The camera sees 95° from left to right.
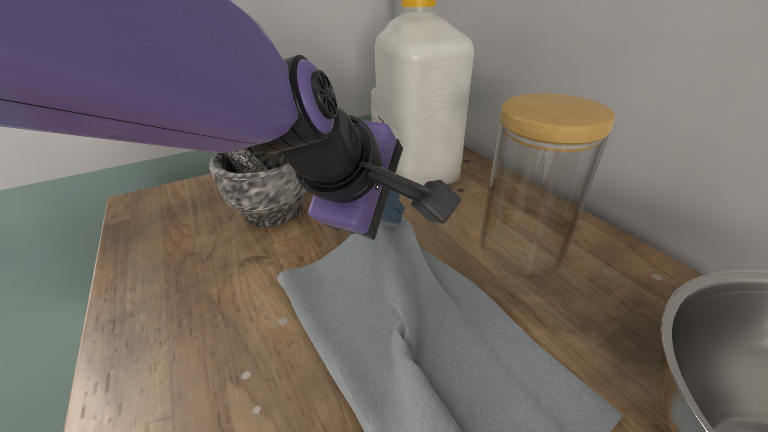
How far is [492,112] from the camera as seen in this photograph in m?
0.617

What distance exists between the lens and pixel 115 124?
0.107 m

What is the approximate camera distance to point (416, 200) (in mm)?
256

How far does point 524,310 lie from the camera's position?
14.37 inches

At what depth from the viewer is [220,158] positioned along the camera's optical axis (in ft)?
1.548

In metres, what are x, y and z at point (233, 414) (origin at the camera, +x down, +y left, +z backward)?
(0.161, 0.122, -0.286)

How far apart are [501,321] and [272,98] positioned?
0.300 metres

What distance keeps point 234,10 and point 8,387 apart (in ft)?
3.704

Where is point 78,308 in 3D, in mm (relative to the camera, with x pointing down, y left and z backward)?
(207, 683, -788)

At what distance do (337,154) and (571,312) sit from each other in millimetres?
291

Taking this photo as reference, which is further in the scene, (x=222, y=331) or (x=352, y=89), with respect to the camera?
(x=352, y=89)

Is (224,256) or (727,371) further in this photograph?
(224,256)

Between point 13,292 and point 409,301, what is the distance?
85.7cm

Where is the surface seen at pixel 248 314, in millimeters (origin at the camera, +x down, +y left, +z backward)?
(103, 142, -369)

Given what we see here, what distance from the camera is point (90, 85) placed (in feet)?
0.280

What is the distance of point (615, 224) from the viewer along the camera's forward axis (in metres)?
0.479

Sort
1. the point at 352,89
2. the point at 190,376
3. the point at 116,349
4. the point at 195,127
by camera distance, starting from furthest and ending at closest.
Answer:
the point at 352,89, the point at 116,349, the point at 190,376, the point at 195,127

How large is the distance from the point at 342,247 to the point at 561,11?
41.5cm

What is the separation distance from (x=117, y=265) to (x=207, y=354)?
8.14 inches

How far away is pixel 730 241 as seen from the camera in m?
0.373

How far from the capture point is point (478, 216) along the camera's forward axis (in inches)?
19.83

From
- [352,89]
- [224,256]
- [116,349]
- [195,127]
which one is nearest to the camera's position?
[195,127]

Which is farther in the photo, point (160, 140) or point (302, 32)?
point (302, 32)
